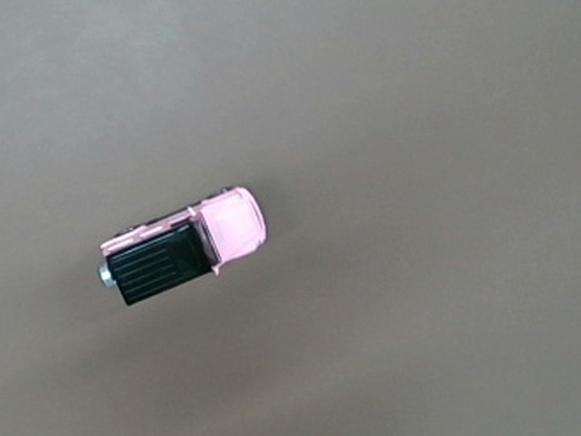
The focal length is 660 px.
Give me the range from the camera to the surface at (198, 147). In inches, please. Roughly is fine. Format: JSON
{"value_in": 21}

how much further is the surface at (370, 433) than the jeep at (179, 252) from the cam
In inches, please. Roughly is fine. Format: JSON
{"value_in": 4}

Depth to the surface at (256, 72), please. In inches, please. Roughly is fine. Format: JSON
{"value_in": 20}

How much distance separates the camera from the surface at (336, 263) (inches)? Roughly is fine. Format: JSON
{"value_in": 22}

Estimate how far from the lens the surface at (322, 404) is. In inches, please. Roughly is fine. Format: JSON
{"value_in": 23}

Say how far the surface at (474, 106) is from the jeep at (179, 252). In inches, please. Roughly is fine. Format: JSON
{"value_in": 10}

Compute the depth of the surface at (474, 106) in camera coordinates. In inches, please. Roughly is fine. Format: JSON
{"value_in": 22}

Estimate the distance from the camera to the surface at (452, 108). In inches, please. Roughly is fine. Format: JSON
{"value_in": 22}

